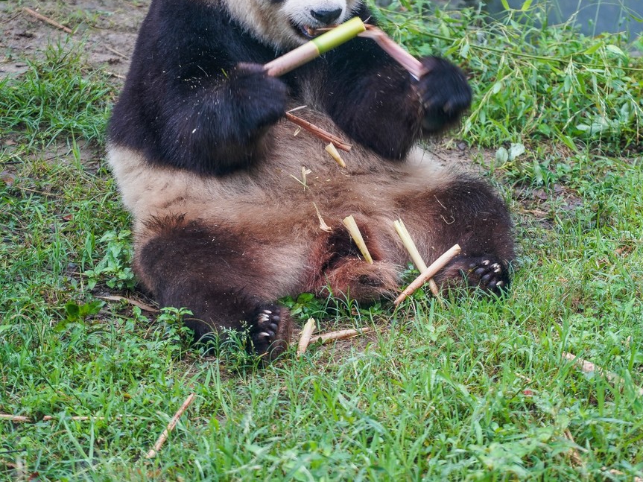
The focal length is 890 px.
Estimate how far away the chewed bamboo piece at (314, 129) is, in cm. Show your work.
Opposite edges: (285, 114), (350, 149)
Physical span ≈ 30.9 cm
Span in pixels = √((350 - 285)² + (149 - 114)²) = 74 px
Depth = focal length · physical span / span in pixels = 890 · 30.9 / 74 = 371.6 cm
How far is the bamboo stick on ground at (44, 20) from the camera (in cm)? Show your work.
Opposite edges: (22, 8), (73, 33)
Physical span ≈ 34.0 cm
Span in pixels = √((73 - 22)² + (33 - 8)²) = 57 px
Depth = focal length · physical span / span in pixels = 890 · 34.0 / 57 = 530.9 cm
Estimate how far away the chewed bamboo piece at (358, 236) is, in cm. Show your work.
Opposite edges: (346, 216), (370, 264)
Physical span ≈ 21.5 cm
Span in pixels = √((370 - 346)² + (264 - 216)²) = 54 px
Depth = focal length · physical span / span in pixels = 890 · 21.5 / 54 = 354.4 cm
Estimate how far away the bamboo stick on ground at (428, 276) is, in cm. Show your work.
Opposite edges: (394, 303), (460, 245)
Physical span ≈ 34.6 cm
Span in pixels = √((460 - 394)² + (303 - 245)²) = 88 px
Depth = focal length · physical span / span in pixels = 890 · 34.6 / 88 = 349.9 cm
